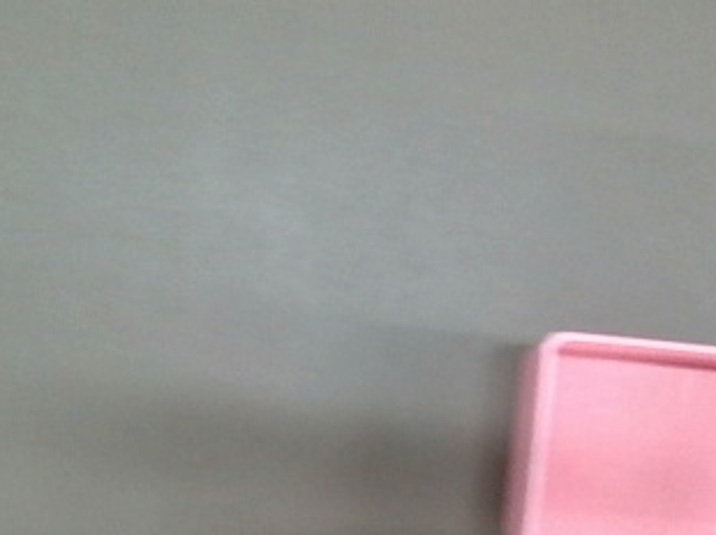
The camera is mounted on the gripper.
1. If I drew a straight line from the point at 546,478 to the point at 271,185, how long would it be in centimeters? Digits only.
19.1
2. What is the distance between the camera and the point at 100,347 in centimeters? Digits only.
41.8
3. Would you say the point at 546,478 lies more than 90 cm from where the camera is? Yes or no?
no
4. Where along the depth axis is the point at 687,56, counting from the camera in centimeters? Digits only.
43.8
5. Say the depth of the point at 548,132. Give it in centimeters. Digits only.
43.3
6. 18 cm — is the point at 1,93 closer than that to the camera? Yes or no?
no
